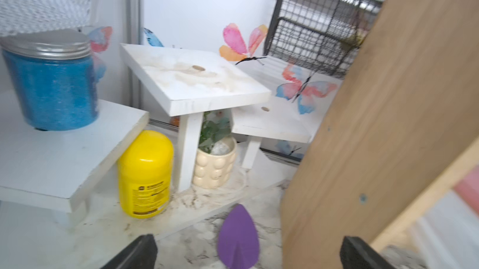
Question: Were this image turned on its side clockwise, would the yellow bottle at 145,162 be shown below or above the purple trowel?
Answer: above

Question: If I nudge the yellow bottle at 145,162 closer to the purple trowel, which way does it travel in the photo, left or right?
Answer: right

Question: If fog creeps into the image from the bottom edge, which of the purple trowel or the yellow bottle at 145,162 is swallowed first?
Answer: the purple trowel

